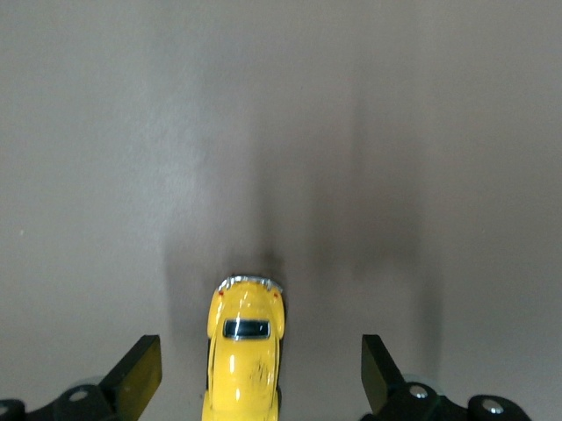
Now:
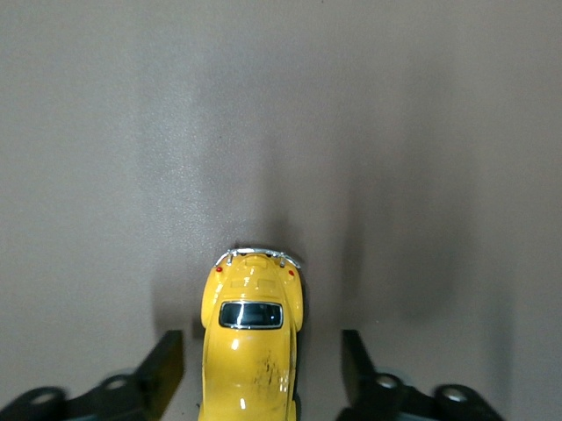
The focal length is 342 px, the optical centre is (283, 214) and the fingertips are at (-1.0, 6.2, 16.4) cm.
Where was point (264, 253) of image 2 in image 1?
[255, 280]
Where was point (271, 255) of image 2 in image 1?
[261, 282]
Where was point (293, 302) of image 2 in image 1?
[277, 317]
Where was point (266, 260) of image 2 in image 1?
[257, 286]
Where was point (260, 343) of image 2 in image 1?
[253, 349]
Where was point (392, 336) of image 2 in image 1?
[352, 336]
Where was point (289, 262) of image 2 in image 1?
[274, 287]
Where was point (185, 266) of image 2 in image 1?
[192, 288]
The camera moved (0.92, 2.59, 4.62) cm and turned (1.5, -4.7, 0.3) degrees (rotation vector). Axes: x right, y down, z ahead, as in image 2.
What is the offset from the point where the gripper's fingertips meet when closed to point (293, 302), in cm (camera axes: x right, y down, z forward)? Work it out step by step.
Match in image 1: (277, 317)
Lens distortion: small
With the camera's turn undone = (277, 317) rotated by (-1.5, 4.7, -0.3) degrees = (306, 327)
Disparity in y = 327 - 302 = 25 px
Pixels from centre = 327 - 214 = 113 px
Depth = (focal length * move down - pixels from centre * move ahead) / disparity = (342 * 2.59 - 113 * 4.62) / 25 = (885.78 - 522.06) / 25 = 363.72 / 25 = 14.5 cm
Right of the camera = (x - centre x) * depth / focal length = (293 - 283) * 14.5 / 342 = 0.4 cm
Down from the camera = (y - centre y) * depth / focal length = (302 - 214) * 14.5 / 342 = 3.7 cm
Offset = (right, down, depth) - fingertips = (0.4, 3.7, 14.5) - (-1.0, 6.2, 16.4) = (1.4, -2.5, -1.9) cm
Between the fingers? no
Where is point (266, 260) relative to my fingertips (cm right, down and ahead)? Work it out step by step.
Match in image 1: (257, 286)
Lens distortion: small
With the camera's turn undone = (257, 286) rotated by (-1.5, 4.7, -0.3) degrees = (285, 295)
Disparity in y = 295 - 260 = 35 px
Pixels from centre = 295 - 214 = 81 px
Depth = (focal length * move down - pixels from centre * move ahead) / disparity = (342 * 2.59 - 81 * 4.62) / 35 = (885.78 - 374.22) / 35 = 511.56 / 35 = 14.6 cm
Right of the camera = (x - centre x) * depth / focal length = (266 - 283) * 14.6 / 342 = -0.7 cm
Down from the camera = (y - centre y) * depth / focal length = (260 - 214) * 14.6 / 342 = 2.0 cm
Offset = (right, down, depth) - fingertips = (-0.7, 2.0, 14.6) - (-1.0, 6.2, 16.4) = (0.3, -4.2, -1.8) cm
Between the fingers? no
